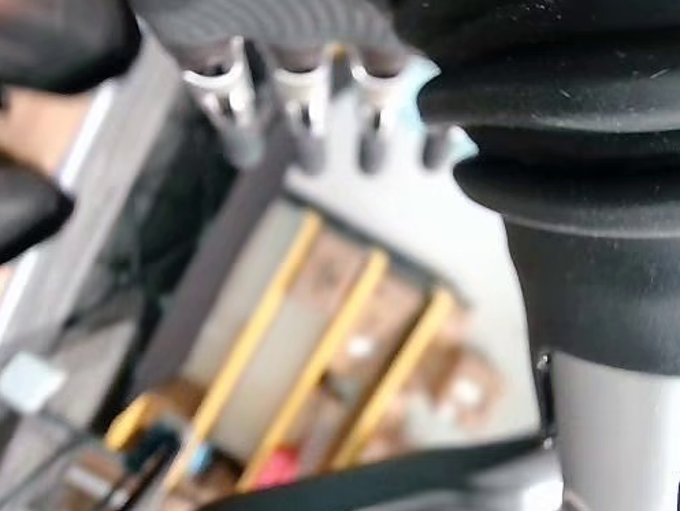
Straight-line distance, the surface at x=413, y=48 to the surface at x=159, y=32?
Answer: around 67 millimeters
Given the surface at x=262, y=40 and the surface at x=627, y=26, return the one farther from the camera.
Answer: the surface at x=262, y=40
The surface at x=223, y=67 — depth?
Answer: around 118 millimeters
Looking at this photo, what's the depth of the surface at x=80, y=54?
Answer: around 354 millimeters
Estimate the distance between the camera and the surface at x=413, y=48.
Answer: around 77 millimeters
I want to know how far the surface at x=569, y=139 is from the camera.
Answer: around 67 millimeters
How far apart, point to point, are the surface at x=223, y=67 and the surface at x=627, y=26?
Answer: around 97 millimeters
